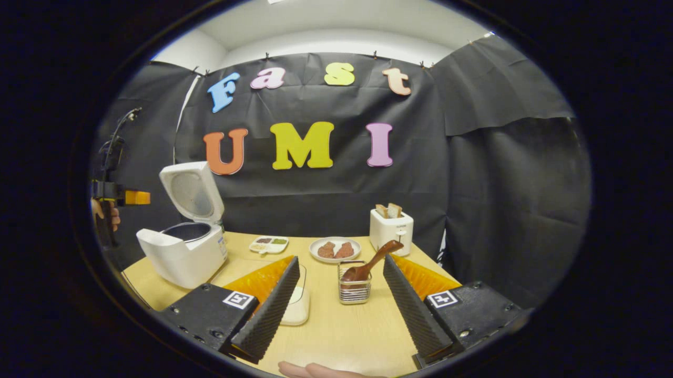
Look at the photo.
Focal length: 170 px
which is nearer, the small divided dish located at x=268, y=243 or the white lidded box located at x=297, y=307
The white lidded box.
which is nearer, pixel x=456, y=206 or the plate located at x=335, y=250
The plate located at x=335, y=250.
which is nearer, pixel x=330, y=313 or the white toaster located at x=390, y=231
Pixel x=330, y=313.
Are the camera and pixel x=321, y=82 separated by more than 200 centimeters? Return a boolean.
False
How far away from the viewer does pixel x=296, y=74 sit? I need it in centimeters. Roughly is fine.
83 centimeters.
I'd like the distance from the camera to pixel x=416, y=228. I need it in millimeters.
977 millimeters.
